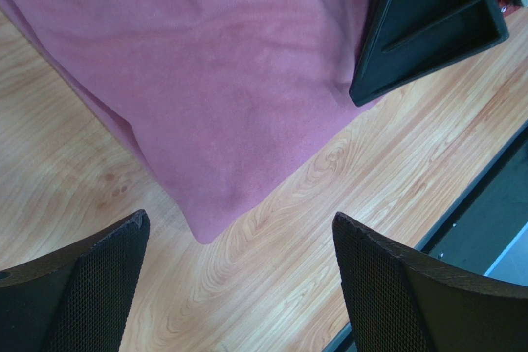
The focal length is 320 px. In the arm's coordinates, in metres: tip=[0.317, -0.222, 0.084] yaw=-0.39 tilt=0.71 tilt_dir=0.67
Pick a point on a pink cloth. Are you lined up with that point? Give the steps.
Pink cloth: pixel (211, 78)
Where the gripper would land if it went straight down: (198, 179)
Gap right in the image ~ 0.010 m
Gap up in the image ~ 0.066 m
Image right, in the arm's axes = (cos(yaw), sin(yaw)) = (cos(-0.39), sin(-0.39)) = (0.925, -0.380)
Image up, in the arm's axes = (-sin(yaw), cos(yaw)) = (0.380, 0.925)
Move = gap right * image right + gap up * image up = 0.010 * (0.925, -0.380) + 0.066 * (0.380, 0.925) = (0.034, 0.057) m
New position = tip + move = (0.317, -0.222) + (0.034, 0.057) = (0.351, -0.165) m
Length of the move = sqrt(0.034**2 + 0.057**2) = 0.066 m
Lined up (within 0.02 m)? 0.066 >= 0.02, so no
